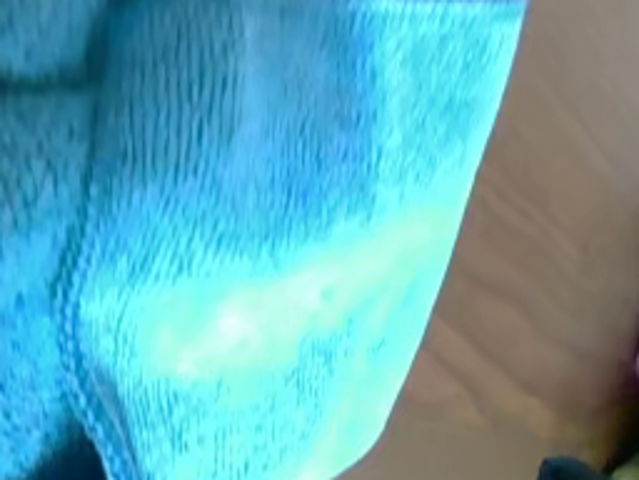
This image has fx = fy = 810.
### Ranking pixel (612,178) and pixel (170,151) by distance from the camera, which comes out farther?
pixel (612,178)

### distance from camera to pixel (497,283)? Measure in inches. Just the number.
13.7

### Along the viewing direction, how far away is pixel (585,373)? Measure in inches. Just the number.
18.6

